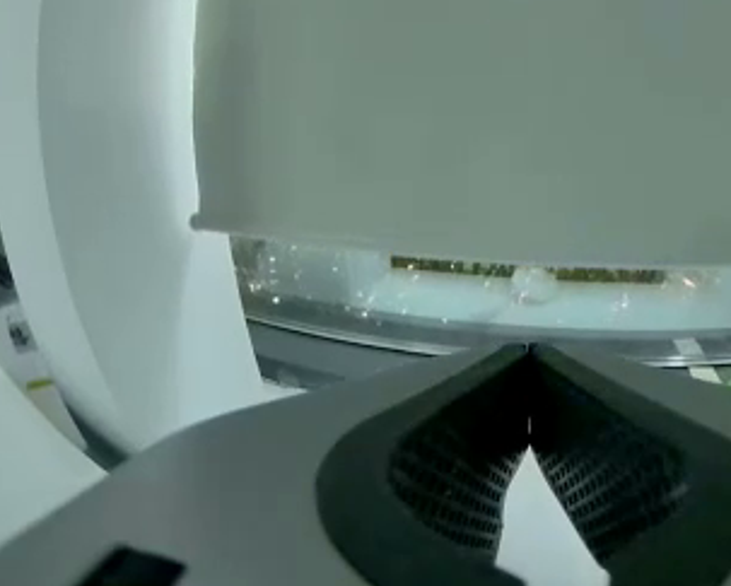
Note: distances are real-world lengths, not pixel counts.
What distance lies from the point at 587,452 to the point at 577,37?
10.30 inches

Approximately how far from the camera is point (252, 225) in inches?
15.10

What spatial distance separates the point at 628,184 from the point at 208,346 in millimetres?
496

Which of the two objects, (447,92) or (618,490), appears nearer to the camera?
(618,490)

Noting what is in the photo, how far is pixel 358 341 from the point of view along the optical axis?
0.672m

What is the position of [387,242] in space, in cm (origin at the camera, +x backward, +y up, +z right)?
(-32.2, 4.2, 1.7)

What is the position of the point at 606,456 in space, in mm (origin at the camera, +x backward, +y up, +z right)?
(-72, -41, 49)

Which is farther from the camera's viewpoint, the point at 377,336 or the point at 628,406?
the point at 377,336

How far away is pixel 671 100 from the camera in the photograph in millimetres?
169

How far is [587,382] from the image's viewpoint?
79 millimetres

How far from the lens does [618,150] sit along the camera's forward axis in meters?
0.204

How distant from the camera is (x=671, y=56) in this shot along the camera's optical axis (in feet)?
0.510

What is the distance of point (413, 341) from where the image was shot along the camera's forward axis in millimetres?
628

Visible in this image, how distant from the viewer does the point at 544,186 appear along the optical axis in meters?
0.242

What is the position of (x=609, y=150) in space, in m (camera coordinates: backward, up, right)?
(-0.208, 0.097, 0.171)

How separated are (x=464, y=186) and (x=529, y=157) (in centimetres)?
5.7

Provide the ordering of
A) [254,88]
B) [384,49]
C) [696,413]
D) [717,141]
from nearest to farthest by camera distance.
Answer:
[696,413]
[717,141]
[384,49]
[254,88]

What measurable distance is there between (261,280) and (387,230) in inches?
17.94

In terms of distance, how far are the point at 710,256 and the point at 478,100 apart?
9.09 inches

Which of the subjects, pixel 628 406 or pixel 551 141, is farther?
pixel 551 141

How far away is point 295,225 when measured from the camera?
0.358 m

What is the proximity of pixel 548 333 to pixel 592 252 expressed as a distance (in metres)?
0.322

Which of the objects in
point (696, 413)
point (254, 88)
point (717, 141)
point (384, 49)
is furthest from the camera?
point (254, 88)
